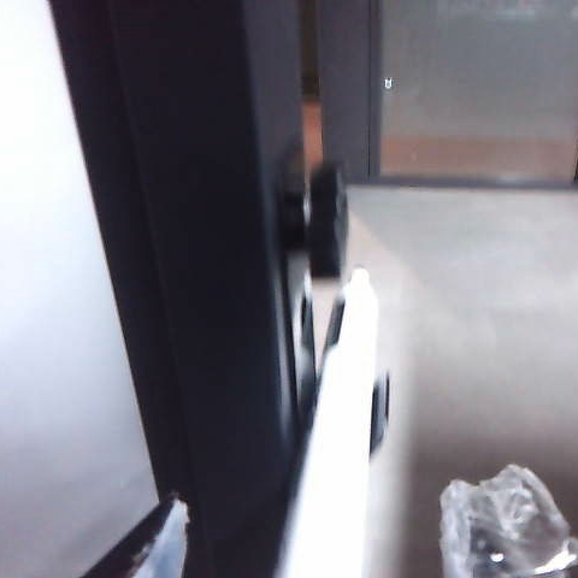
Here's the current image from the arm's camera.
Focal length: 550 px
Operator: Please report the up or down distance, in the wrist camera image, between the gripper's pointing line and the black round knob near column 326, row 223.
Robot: 3.9 cm up
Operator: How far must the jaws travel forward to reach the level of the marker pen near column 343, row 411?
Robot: 3.1 cm
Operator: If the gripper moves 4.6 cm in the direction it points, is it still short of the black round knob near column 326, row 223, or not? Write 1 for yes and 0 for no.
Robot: 0
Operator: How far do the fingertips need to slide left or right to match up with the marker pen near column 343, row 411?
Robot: 0.3 cm right
